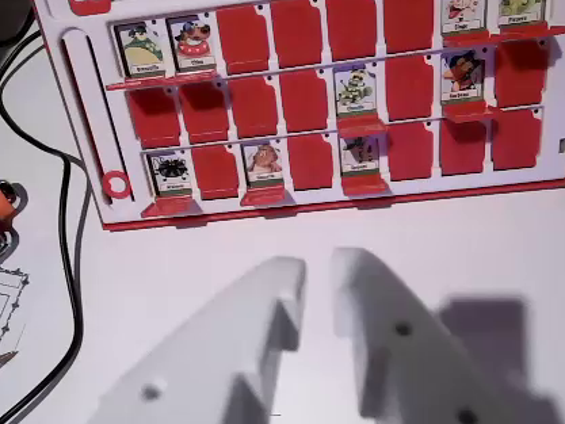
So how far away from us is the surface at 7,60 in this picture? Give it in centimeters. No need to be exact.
about 39 cm

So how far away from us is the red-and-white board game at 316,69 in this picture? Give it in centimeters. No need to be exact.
about 28 cm

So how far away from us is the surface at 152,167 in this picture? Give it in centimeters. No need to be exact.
about 30 cm

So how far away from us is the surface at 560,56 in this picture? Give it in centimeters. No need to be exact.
about 27 cm

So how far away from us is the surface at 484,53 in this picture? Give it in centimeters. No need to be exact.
about 27 cm

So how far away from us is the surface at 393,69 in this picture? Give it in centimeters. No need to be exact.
about 28 cm

